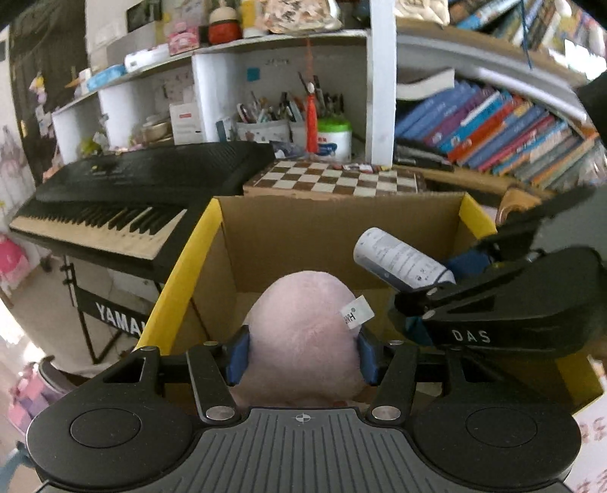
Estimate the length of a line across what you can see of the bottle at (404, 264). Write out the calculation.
Real size ~ 3.1 cm
Endpoints: (391, 287), (414, 248)
Apparent size = sqrt((414 - 391)**2 + (287 - 248)**2) = 45 px
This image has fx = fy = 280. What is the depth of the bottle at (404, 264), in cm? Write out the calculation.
Distance from the camera = focal length * real size / apparent size = 280 * 3.1 / 45 = 19.3 cm
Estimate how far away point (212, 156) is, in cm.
52.8
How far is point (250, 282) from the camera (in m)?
0.294
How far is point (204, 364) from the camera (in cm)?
8.3
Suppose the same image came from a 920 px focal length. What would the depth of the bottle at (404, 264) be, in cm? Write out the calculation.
Distance from the camera = focal length * real size / apparent size = 920 * 3.1 / 45 = 63.4 cm
